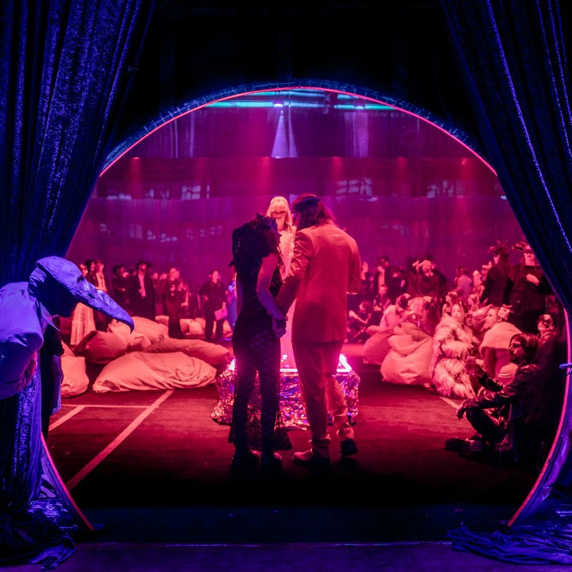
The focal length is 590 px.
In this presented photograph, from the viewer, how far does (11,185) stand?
264cm

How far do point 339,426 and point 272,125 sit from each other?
398cm

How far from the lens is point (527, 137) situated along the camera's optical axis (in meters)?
2.74

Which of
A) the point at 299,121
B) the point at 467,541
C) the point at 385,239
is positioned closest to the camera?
the point at 467,541

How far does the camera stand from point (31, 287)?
244 centimetres

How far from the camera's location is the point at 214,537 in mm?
2607

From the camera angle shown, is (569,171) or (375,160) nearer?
(569,171)

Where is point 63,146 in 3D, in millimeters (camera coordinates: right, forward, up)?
(-1009, 2689, 634)

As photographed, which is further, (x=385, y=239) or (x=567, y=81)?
(x=385, y=239)

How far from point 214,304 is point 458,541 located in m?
5.20

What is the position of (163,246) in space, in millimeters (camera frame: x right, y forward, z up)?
(-1553, 7531, 503)

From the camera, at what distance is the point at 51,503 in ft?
8.65

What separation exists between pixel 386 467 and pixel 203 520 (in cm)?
113

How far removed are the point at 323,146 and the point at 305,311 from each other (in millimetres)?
3858

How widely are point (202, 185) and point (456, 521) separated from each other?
542 cm

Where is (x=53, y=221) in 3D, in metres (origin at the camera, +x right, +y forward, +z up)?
(-1.05, 2.67, 0.29)

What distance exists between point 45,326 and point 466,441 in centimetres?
256

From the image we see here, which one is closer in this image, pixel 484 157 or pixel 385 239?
pixel 484 157

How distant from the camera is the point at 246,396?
332 centimetres

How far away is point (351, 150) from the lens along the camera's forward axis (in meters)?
6.89

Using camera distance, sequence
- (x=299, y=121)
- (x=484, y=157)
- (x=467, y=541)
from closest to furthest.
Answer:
(x=467, y=541) < (x=484, y=157) < (x=299, y=121)

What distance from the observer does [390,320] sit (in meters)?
7.01

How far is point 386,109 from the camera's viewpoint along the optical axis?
22.3 feet
